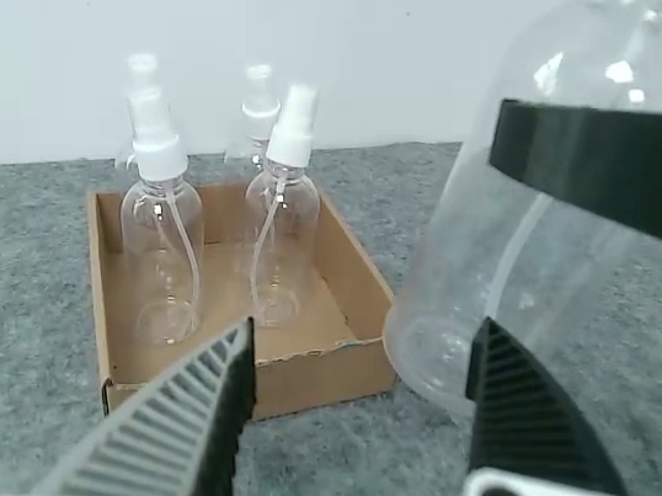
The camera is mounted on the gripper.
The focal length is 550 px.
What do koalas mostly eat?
Koalas mostly eat eucalyptus leaves.
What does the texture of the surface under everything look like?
Speckled grey, like felt
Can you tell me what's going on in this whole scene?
Several clear plastic bottles with white spray tops stand in and around an open, shallow cardboard box on a grey surface, with a pale wall behind. Another clear bottle with a black band is tilted close to the camera on the right. Two dark, ridged gripper fingers reach in from the bottom of the view.
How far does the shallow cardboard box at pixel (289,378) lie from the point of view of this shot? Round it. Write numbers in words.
Thirty centimetres.
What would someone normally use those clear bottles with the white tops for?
They are normally used to spray liquids such as water or cleaner as a mist.
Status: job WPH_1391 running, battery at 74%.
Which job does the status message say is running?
WPH_1391
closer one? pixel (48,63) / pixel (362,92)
Pixel (48,63).
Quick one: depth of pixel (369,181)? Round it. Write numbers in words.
Fifty-six centimetres.
